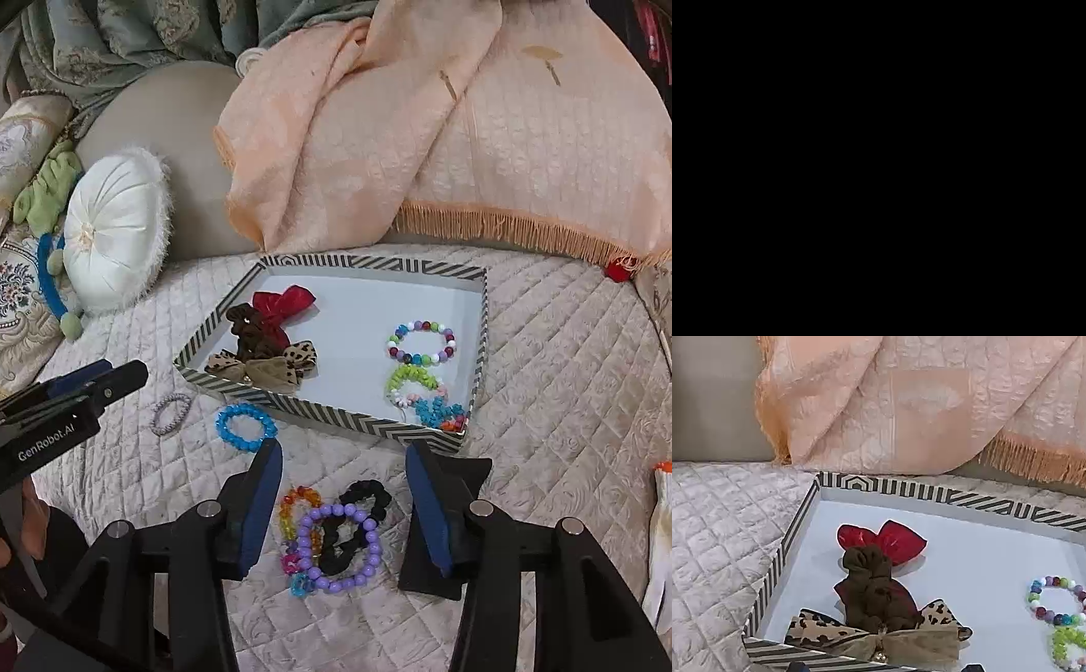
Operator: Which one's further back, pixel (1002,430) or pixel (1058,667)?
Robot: pixel (1002,430)
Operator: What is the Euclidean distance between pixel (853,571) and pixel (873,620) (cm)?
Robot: 4
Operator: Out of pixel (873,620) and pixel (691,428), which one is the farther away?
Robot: pixel (691,428)
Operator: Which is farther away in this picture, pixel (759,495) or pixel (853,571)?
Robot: pixel (759,495)
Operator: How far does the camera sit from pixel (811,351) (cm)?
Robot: 42
